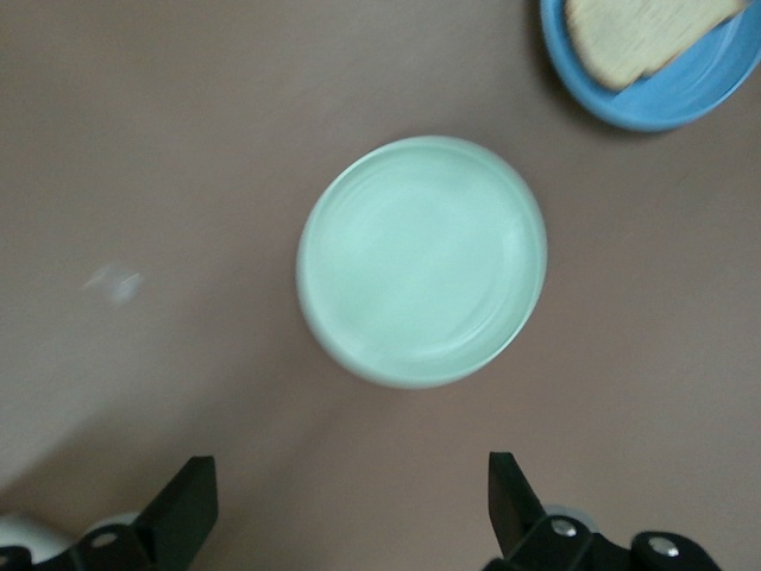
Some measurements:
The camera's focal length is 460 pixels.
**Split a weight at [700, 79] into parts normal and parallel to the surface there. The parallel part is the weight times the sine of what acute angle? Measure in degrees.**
21

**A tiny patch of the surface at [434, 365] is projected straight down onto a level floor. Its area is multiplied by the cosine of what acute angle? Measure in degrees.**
23

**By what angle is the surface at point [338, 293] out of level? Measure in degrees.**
11

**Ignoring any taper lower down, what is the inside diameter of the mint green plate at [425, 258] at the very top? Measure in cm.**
19.1

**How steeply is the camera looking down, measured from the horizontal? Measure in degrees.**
75

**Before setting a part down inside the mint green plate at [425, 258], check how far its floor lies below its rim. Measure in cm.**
1.2

